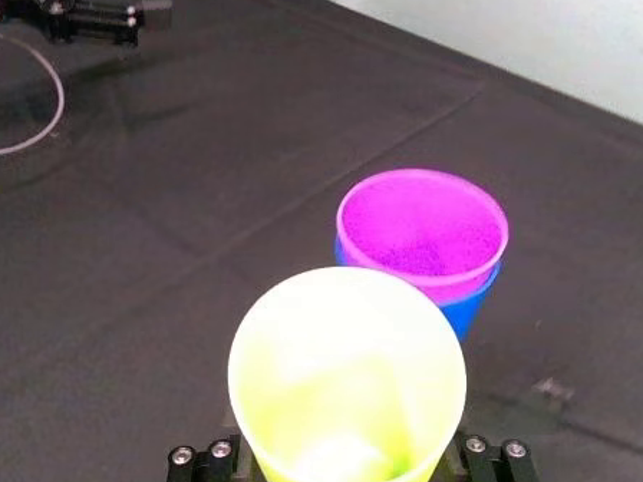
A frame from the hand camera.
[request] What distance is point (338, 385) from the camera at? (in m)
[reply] 0.180
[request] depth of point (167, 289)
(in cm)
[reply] 31.3
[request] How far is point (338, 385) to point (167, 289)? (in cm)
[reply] 16.2
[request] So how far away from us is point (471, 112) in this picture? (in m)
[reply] 0.459
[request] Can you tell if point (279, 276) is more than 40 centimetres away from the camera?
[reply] no
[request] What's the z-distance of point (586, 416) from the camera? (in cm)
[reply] 26.4
